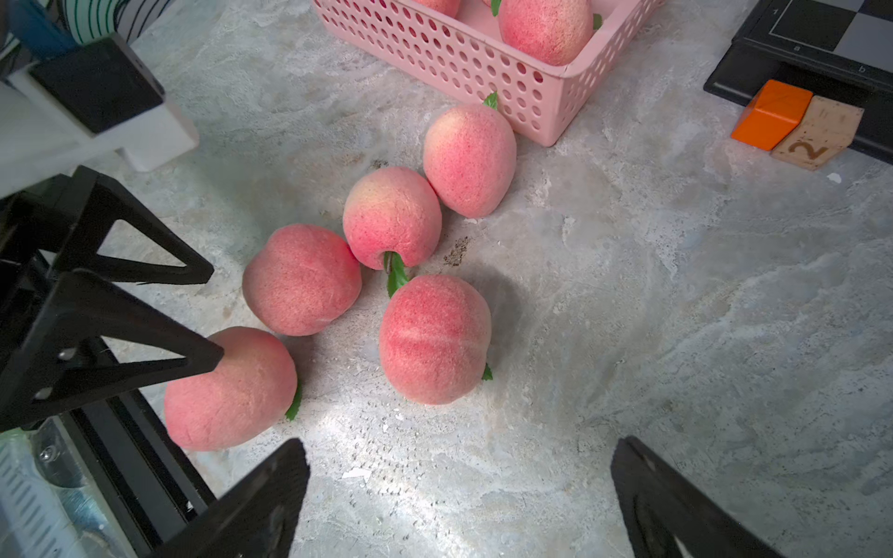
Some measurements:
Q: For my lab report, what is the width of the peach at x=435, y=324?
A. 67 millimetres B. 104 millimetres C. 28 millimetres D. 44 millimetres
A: A
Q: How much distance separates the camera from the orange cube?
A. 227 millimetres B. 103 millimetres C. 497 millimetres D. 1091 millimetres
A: A
